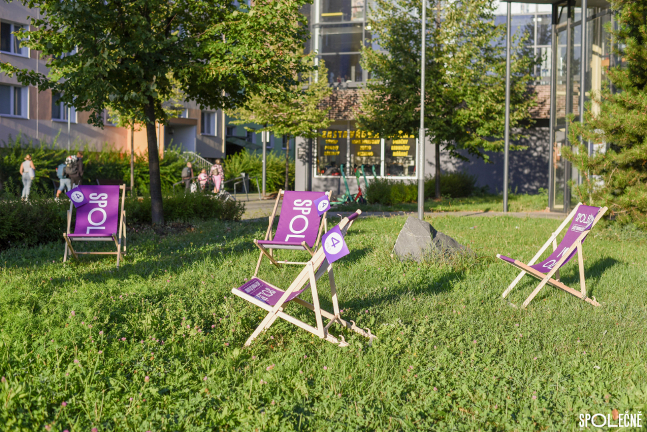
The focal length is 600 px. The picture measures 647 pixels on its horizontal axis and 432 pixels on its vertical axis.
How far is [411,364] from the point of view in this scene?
399 cm

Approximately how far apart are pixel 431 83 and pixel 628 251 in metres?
11.4

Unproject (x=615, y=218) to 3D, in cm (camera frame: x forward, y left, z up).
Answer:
(1045, -508, -5)

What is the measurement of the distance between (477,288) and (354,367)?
2552mm

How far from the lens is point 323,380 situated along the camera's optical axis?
12.1ft

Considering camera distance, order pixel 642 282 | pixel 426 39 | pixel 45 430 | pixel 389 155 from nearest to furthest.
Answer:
pixel 45 430
pixel 642 282
pixel 426 39
pixel 389 155

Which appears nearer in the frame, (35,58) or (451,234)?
(451,234)

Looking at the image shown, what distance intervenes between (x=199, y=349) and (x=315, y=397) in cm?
107

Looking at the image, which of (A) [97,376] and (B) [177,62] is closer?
(A) [97,376]

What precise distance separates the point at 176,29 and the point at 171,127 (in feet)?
76.9

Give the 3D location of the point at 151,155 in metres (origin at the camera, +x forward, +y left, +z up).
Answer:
(11.42, 3.28, 1.16)

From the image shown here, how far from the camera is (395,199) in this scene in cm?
1873

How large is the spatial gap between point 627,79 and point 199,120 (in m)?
28.9

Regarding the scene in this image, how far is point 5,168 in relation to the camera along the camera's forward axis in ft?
72.0

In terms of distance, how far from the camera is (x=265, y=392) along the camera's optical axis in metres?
3.47

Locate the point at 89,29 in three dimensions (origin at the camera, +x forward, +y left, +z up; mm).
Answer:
(9766, 3804, 3039)

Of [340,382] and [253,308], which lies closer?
[340,382]

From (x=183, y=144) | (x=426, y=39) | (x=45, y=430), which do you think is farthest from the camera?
(x=183, y=144)

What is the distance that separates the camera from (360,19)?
2416 cm

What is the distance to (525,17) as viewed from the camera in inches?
951

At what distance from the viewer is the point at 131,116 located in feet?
39.5

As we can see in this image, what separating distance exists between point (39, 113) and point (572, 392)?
2755 centimetres

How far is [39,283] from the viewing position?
587 centimetres
